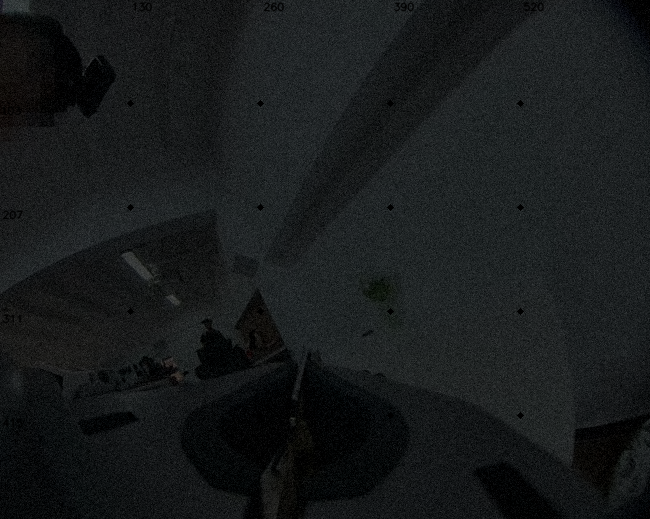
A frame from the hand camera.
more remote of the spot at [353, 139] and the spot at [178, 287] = The spot at [178, 287].
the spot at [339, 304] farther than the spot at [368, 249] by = 29.0 cm.
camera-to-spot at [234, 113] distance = 110.4 cm.
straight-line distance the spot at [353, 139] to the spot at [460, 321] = 75.9 cm.
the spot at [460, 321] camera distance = 48.5 cm.
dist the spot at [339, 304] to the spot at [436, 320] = 63.1 cm.
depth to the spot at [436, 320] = 59.0 cm.
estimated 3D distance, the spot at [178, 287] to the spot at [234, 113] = 519.1 cm.
